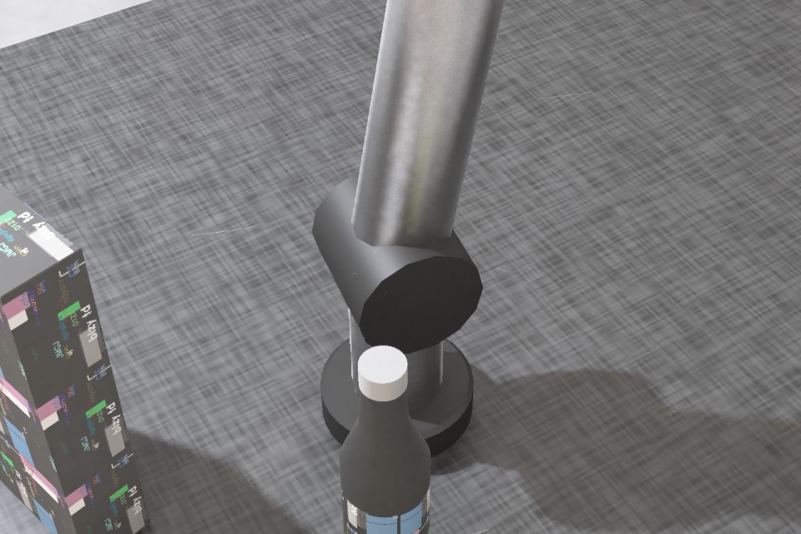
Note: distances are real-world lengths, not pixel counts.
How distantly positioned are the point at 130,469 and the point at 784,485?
0.494m

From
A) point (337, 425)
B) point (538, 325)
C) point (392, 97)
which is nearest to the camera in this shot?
point (392, 97)

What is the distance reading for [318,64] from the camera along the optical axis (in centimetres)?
138.7

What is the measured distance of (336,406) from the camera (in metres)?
1.011

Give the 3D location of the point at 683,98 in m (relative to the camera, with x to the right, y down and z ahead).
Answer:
(0.293, -0.174, 1.341)

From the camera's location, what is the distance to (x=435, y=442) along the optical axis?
3.289ft

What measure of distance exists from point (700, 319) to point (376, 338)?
34.9 centimetres

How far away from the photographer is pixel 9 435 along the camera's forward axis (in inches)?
35.62

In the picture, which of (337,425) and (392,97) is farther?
(337,425)

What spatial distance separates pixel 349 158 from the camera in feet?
4.191

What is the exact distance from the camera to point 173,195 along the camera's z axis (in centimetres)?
124.0

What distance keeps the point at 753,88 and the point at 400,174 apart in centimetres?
64.1

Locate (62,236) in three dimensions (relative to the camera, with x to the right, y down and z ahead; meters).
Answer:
(-0.204, -0.018, 0.781)

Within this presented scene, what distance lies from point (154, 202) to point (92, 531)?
1.299 feet

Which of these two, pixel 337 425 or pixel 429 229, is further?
pixel 337 425

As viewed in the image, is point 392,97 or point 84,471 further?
point 84,471

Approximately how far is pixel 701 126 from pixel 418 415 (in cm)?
49.3

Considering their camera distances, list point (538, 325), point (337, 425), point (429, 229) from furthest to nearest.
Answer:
point (538, 325)
point (337, 425)
point (429, 229)

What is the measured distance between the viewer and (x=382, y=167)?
0.849 metres

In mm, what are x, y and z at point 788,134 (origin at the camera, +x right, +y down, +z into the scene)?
(388, -132, 1299)

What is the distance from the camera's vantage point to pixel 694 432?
1.035 meters

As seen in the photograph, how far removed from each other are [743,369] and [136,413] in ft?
1.648

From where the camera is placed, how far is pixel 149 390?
42.08 inches
